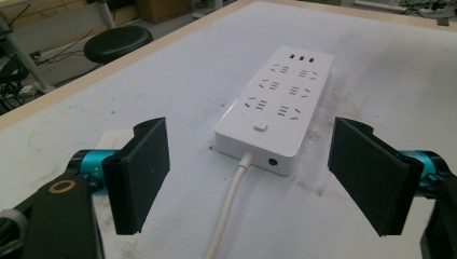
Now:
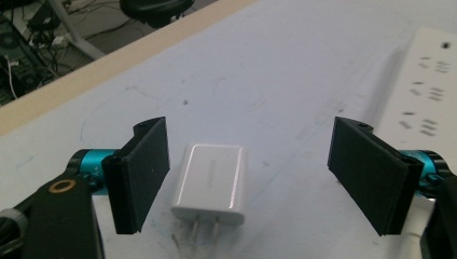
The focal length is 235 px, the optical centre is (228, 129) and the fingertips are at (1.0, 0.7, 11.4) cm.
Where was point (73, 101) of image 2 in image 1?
[25, 120]
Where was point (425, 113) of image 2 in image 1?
[262, 97]
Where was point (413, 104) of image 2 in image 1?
[257, 92]
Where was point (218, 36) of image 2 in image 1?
[146, 65]
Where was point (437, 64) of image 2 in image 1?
[281, 68]
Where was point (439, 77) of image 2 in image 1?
[279, 75]
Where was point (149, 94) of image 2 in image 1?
[86, 110]
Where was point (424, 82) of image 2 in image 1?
[268, 79]
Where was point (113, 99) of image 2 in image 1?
[57, 116]
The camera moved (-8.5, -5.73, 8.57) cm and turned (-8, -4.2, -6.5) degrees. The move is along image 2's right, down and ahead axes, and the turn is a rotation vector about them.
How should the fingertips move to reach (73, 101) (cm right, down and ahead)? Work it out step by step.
In image 1: (25, 120)
Lens distortion: small
Corrected for the turn = (25, 120) rotated by (8, 4.2, 6.5) degrees = (53, 67)
Shift in y = 67 - 101 = -34 px
Pixels from centre = 67 - 129 = -62 px
Depth = (focal length · move down - pixels from centre · move ahead) / shift = (235 · (-5.73) - (-62) · 8.57) / (-34) = (-1346.55 - (-531.34)) / (-34) = -815.21 / (-34) = 24.0 cm
Right of the camera ≈ -16.0 cm
Down from the camera ≈ -2.9 cm
From the fingertips = (right, down, depth) - fingertips = (-16.0, -2.9, 24.0) - (1.0, 0.7, 11.4) = (-17.0, -3.6, 12.6) cm
If I closed now, would that point be between the fingertips? no
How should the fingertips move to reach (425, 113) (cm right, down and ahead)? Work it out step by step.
In image 1: (262, 97)
Lens distortion: small
Corrected for the turn = (262, 97) rotated by (8, 4.2, 6.5) degrees = (287, 67)
Shift in x = 287 - 425 = -138 px
Pixels from centre = 287 - 228 = 59 px
Depth = (focal length · move right - pixels from centre · move ahead) / shift = (235 · (-8.5) - 59 · 8.57) / (-138) = (-1997.5 - 505.63) / (-138) = -2503.13 / (-138) = 18.1 cm
Right of the camera = (x - centre x) · depth / focal length = (425 - 228) · 18.1 / 235 = 15.2 cm
Down from the camera = (y - centre y) · depth / focal length = (113 - 129) · 18.1 / 235 = -1.2 cm
From the fingertips = (right, down, depth) - fingertips = (15.2, -1.2, 18.1) - (1.0, 0.7, 11.4) = (14.2, -1.9, 6.7) cm
If I closed now, would that point be between the fingertips? no
